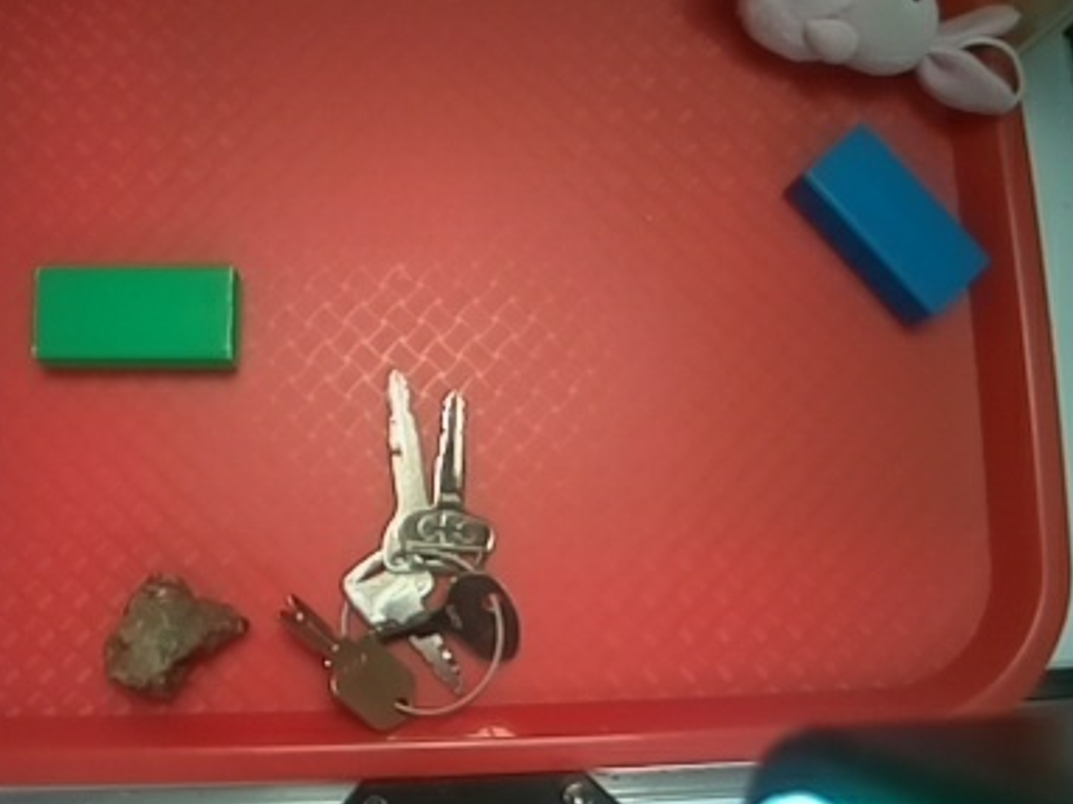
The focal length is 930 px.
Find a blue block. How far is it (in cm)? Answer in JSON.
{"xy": [892, 222], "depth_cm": 28.3}
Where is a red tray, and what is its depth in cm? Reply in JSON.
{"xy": [396, 26], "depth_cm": 29.6}
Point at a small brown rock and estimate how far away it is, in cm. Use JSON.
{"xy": [172, 634], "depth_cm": 25.7}
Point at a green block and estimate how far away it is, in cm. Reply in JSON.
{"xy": [133, 317], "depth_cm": 27.5}
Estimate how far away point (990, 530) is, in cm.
28.8
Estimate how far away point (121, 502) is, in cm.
28.5
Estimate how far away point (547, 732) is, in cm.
27.3
